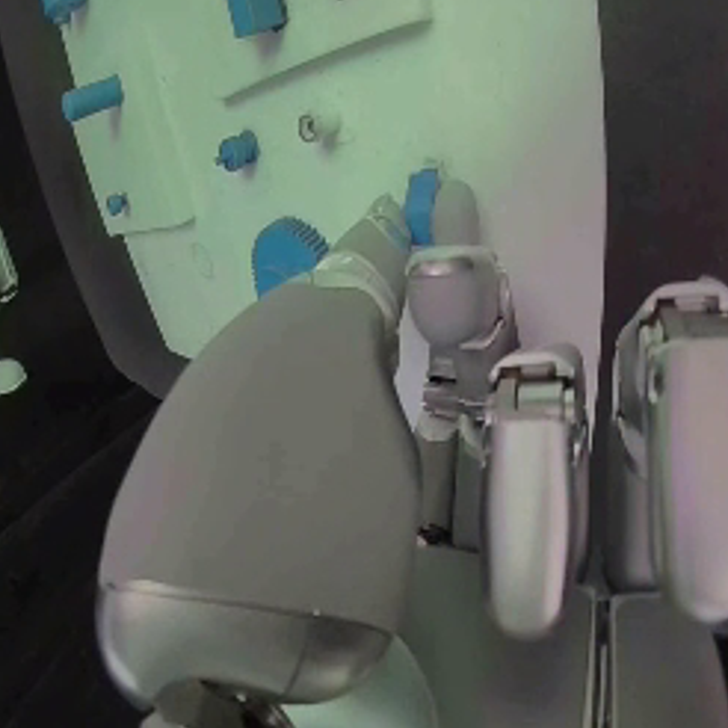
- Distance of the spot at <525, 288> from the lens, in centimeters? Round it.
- It's roughly 14 centimeters from the lens.
